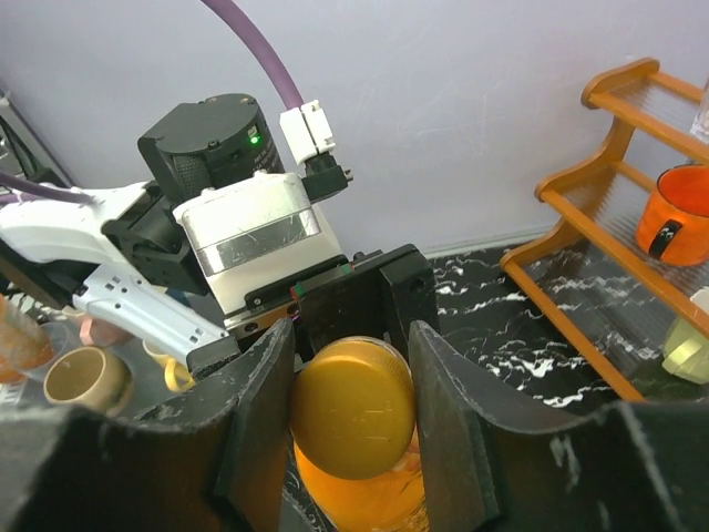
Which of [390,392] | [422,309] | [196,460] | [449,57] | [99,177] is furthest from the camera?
[99,177]

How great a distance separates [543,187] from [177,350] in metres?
0.516

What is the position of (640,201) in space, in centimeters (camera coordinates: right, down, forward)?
(40.9, -10.1, 62.3)

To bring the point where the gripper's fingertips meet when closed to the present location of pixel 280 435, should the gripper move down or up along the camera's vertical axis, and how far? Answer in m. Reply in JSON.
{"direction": "down", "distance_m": 0.020}

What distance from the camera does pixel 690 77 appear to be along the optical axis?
0.634m

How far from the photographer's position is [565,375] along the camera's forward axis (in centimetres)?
60.0

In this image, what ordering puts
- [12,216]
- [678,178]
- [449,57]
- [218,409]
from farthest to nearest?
[449,57], [678,178], [12,216], [218,409]

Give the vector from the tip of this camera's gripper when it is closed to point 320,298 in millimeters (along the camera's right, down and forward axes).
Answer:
(-15, -7, 38)

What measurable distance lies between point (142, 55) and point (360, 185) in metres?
0.349

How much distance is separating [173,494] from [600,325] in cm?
70.5

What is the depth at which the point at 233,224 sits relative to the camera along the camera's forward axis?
13.7 cm

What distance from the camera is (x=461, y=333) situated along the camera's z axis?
2.180 ft

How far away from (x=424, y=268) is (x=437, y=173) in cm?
55.6

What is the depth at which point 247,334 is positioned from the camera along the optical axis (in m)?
0.188

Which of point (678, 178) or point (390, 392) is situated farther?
point (678, 178)

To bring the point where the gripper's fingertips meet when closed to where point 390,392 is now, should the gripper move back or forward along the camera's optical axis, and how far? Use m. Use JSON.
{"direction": "back", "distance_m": 0.030}

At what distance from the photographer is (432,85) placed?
60.0cm

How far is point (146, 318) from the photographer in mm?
458

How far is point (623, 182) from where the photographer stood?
64.8cm

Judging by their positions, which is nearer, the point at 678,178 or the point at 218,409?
the point at 218,409

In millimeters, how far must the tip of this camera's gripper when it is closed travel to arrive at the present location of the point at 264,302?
58

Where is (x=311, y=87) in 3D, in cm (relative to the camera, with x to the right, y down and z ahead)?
(-6.3, -24.7, 58.2)

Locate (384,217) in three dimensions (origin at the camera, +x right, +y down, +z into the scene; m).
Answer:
(0.046, -0.093, 0.770)

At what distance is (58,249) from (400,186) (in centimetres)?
49.9

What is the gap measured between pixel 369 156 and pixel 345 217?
0.127 m

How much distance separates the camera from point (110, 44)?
515mm
